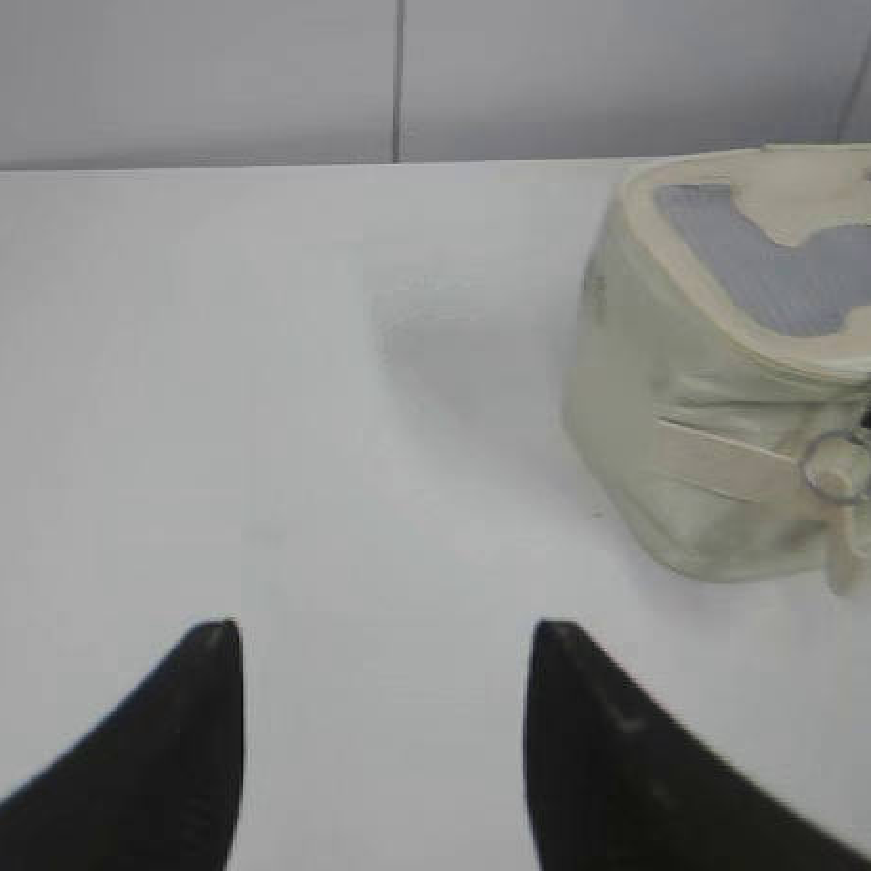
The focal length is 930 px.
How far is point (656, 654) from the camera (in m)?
0.365
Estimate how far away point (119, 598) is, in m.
0.372
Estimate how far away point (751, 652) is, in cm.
36.7
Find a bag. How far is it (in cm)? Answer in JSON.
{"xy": [772, 381], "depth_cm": 28.8}
